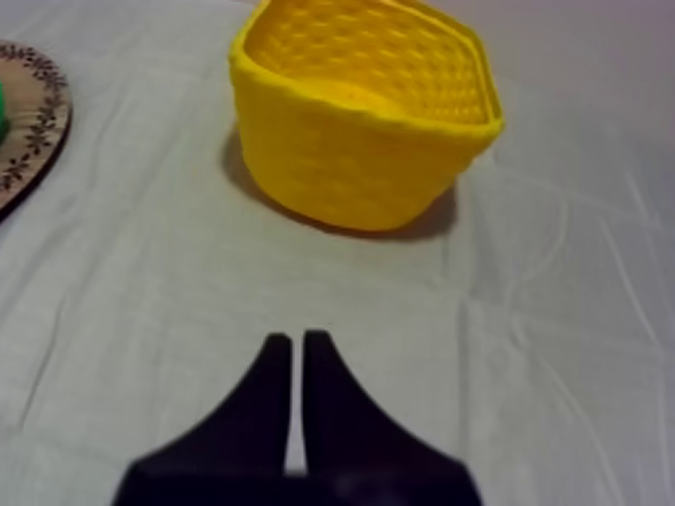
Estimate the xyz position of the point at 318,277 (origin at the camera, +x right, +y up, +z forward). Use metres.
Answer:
(-0.012, -0.016, 0.336)

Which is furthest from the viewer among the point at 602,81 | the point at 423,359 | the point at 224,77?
the point at 602,81

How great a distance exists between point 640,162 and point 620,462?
43.2 cm

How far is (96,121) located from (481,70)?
1.023 feet

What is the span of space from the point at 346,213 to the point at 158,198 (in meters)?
0.130

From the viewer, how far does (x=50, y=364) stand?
25.0 cm

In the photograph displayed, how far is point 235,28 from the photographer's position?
0.529m

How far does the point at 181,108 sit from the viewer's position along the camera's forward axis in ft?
1.368

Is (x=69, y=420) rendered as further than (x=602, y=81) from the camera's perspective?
No

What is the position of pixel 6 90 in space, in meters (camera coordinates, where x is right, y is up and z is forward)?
(-0.287, 0.142, 0.374)

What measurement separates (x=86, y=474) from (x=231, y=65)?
0.792 feet

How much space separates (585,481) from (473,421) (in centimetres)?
8.9

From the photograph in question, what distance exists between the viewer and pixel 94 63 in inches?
17.08

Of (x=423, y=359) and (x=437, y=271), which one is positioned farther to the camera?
(x=437, y=271)

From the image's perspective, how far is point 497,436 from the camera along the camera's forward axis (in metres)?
0.291

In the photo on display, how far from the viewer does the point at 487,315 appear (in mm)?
351

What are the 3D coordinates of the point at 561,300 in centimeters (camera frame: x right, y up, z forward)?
(17.4, -3.7, 38.0)

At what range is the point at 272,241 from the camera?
1.135 feet

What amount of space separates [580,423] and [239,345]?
228 millimetres

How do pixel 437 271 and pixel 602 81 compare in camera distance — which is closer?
pixel 437 271

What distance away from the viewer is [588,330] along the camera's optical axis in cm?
36.8

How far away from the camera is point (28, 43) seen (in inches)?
17.16

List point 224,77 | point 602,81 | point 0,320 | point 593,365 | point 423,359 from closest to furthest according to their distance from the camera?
point 0,320 → point 423,359 → point 593,365 → point 224,77 → point 602,81
